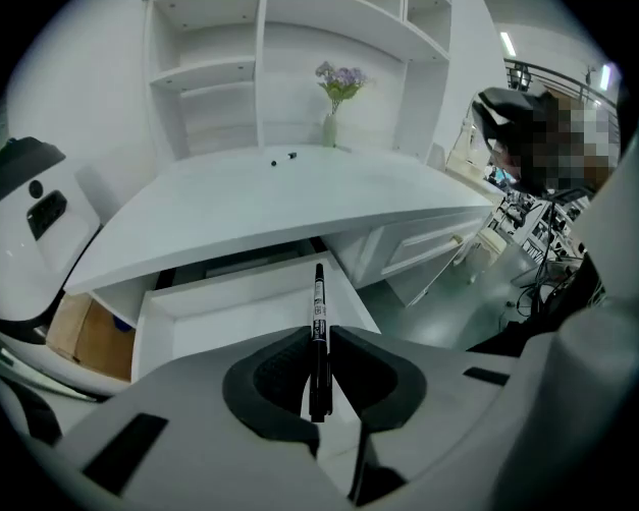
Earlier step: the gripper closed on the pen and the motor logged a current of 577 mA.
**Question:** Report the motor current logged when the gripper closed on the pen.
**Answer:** 577 mA

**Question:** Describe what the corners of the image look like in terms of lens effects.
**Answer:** Dark, with fisheye vignetting.

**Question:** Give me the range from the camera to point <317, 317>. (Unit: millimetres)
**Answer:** 114

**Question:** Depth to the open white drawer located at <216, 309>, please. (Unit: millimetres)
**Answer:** 178

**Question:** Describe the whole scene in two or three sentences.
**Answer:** A gripper holds a black marker pen above an open, empty-looking drawer in a white desk. The desk has shelves above it and a vase of flowers on top. Part of a robot is visible on the left, and a cluttered area with a pixelated patch is on the right.

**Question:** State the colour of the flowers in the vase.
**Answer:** The flowers are pale purple.

